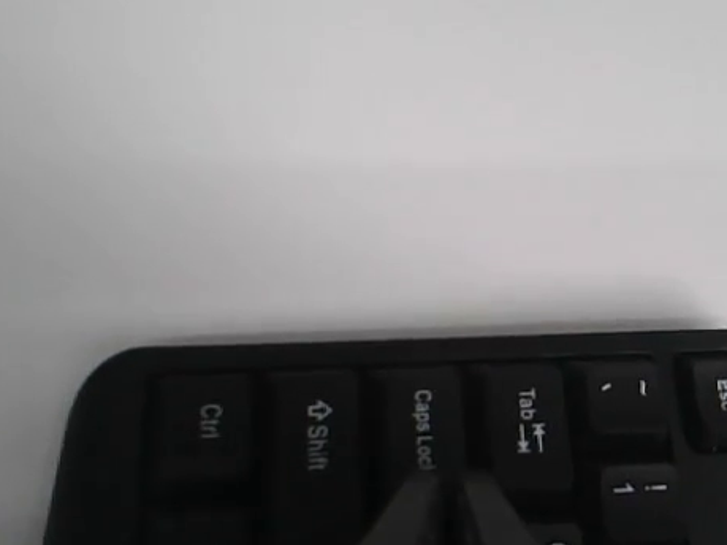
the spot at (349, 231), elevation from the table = 0.0 centimetres.
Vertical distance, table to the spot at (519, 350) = 1.7 centimetres.
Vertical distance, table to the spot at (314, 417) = 1.9 centimetres.
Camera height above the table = 15.5 centimetres.
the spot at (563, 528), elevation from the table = 2.1 centimetres.
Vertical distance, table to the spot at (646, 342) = 1.8 centimetres.
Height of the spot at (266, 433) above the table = 1.7 centimetres.
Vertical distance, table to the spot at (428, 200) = 0.0 centimetres.
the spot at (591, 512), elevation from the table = 2.0 centimetres.
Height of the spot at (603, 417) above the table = 2.1 centimetres.
